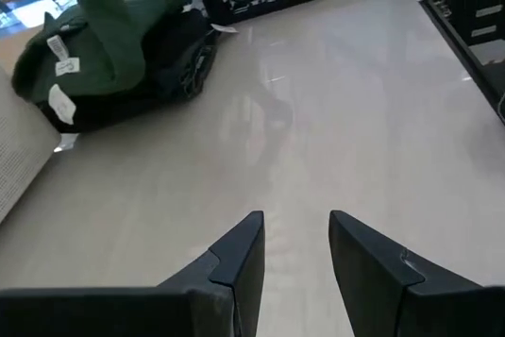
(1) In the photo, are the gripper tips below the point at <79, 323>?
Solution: No.
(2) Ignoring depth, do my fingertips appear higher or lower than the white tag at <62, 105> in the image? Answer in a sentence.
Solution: In the image, the fingertips appear lower than the white tag at <62, 105>.
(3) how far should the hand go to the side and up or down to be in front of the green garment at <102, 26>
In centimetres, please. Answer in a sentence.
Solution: That's 22.3 cm left and 9.9 cm up.
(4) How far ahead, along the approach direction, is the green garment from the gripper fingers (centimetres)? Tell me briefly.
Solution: 32.9 cm.
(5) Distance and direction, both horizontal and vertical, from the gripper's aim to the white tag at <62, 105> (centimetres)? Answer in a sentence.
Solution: That's 27.8 cm left and 0.4 cm up.
